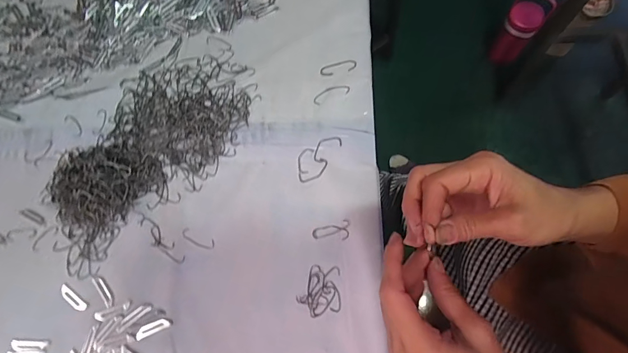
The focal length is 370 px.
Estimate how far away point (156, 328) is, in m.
0.401
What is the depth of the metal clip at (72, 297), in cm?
42.0
